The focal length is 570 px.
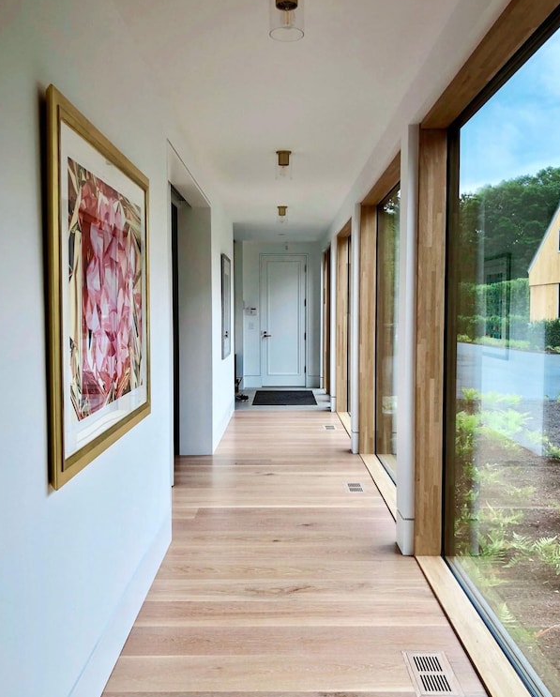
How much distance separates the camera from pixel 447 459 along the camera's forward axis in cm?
281

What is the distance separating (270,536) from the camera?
3210mm

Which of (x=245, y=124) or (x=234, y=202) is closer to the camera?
(x=245, y=124)

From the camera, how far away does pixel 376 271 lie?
15.9 feet

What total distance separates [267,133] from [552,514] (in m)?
2.83

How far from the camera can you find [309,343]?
9811 millimetres

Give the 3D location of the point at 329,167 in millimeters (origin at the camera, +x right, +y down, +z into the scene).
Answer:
(396, -1445, 4542)

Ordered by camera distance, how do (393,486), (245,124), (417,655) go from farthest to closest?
1. (393,486)
2. (245,124)
3. (417,655)

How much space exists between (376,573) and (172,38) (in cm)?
255

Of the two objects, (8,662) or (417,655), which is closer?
(8,662)

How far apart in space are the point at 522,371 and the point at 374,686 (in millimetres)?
1164

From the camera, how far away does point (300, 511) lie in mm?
3618

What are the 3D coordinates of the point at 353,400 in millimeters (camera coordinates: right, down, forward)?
(649, 458, 5058)

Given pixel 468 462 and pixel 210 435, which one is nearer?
pixel 468 462

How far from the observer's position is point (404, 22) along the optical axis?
221 centimetres

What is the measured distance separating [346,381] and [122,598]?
210 inches

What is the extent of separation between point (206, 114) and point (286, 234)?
5.22 m

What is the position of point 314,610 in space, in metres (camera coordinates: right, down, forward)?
(0.15, 1.10, 2.39)

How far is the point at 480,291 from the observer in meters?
2.36

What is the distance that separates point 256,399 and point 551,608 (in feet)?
22.5

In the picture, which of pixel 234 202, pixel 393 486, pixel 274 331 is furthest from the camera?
pixel 274 331

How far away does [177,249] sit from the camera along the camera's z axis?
197 inches

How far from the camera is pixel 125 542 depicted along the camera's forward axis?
2.18 m
